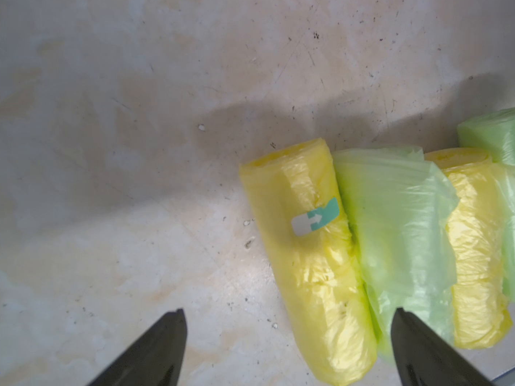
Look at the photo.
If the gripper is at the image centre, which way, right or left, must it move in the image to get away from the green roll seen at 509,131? Left.
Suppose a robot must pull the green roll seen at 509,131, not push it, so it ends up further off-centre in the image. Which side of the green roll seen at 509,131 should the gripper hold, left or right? Right.
